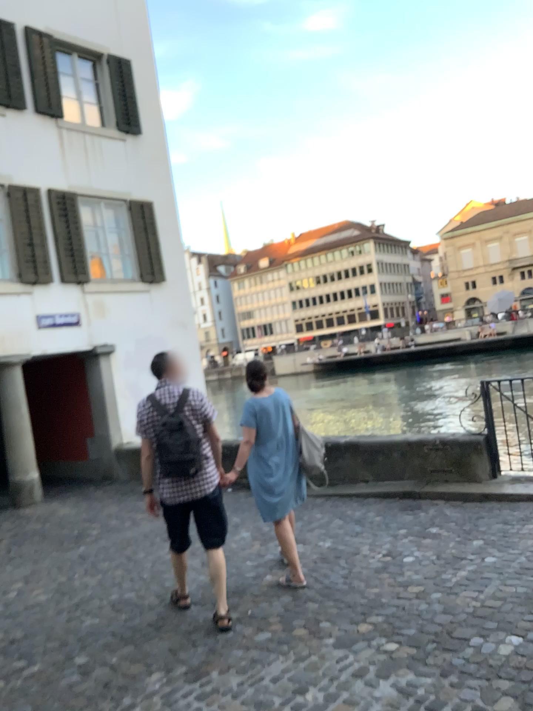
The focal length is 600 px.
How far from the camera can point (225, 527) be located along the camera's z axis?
3977 mm

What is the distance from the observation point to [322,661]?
119 inches

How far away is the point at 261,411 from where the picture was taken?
13.8 ft

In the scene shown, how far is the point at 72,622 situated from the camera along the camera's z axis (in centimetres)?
396

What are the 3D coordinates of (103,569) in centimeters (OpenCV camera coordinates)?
(-135, 184, 498)

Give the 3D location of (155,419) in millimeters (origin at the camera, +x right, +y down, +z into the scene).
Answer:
(-673, 439, 3682)

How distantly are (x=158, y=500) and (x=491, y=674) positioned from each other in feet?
6.70

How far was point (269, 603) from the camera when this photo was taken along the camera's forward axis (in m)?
3.89

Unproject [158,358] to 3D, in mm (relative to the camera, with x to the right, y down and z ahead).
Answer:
(-679, 67, 3814)

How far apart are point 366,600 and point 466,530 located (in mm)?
1593

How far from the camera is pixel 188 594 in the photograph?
13.8 feet

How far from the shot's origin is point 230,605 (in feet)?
12.9

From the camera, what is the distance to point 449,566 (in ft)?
13.5

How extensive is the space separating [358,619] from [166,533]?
131cm

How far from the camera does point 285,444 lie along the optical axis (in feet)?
13.9
